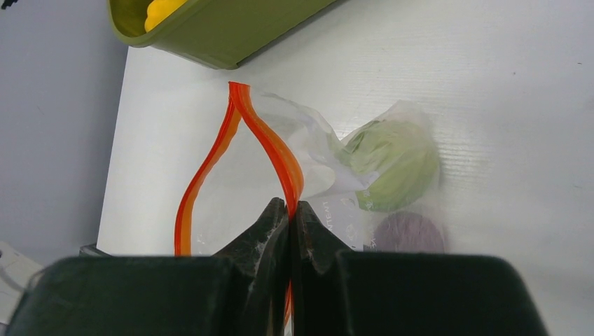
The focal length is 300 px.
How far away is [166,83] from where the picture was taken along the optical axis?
0.59 m

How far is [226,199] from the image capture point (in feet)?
1.55

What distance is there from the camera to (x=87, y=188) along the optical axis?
0.65 meters

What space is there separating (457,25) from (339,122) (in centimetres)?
17.6

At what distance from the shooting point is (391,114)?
374 mm

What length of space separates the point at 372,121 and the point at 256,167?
0.18 meters

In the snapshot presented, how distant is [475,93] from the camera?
332mm

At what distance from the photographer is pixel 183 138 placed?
548 millimetres

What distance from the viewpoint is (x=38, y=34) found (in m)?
0.55

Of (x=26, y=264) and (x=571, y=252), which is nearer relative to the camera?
(x=571, y=252)

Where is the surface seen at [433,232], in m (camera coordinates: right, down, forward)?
(0.158, 0.074, 0.340)

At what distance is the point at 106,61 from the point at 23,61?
144mm

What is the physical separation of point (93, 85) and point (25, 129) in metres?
0.15

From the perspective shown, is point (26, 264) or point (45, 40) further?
point (45, 40)

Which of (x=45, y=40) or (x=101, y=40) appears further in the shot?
(x=101, y=40)

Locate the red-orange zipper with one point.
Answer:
[270, 143]

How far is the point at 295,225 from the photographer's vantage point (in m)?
0.12

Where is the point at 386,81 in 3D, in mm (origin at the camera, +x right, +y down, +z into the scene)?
(116, -108, 381)
